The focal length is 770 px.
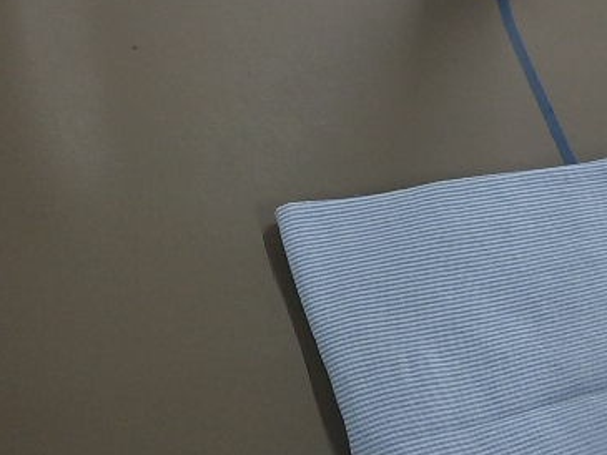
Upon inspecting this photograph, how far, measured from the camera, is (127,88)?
0.433m

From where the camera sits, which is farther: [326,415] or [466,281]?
[466,281]

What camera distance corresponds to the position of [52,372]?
34.4 centimetres

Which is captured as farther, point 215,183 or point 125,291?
point 215,183

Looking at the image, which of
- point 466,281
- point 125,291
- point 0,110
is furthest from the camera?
point 466,281

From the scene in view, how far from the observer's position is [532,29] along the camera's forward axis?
0.573 metres

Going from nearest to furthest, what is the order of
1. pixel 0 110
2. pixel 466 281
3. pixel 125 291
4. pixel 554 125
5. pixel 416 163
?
pixel 125 291, pixel 0 110, pixel 466 281, pixel 416 163, pixel 554 125

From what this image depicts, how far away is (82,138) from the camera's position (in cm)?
40.7

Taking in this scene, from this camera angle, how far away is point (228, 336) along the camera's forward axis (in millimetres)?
381

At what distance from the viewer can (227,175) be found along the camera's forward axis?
0.426 meters

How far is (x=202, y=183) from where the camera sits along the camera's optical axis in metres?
0.419

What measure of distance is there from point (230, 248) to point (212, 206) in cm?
2.6

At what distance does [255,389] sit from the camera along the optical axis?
37.2 cm

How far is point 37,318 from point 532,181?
31.0 cm

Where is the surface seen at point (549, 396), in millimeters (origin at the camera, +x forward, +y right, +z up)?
(416, 129, -89)

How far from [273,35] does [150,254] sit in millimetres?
179

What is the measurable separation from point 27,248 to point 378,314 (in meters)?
0.180

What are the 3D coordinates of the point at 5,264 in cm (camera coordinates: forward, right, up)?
(36.1, -14.1, -1.8)

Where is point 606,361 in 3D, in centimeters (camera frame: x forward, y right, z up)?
(43.9, 16.7, -7.4)

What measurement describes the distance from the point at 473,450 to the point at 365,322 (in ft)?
0.264

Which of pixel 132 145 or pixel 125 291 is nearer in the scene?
pixel 125 291

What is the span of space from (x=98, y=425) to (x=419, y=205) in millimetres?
220

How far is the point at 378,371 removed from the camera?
1.283 ft
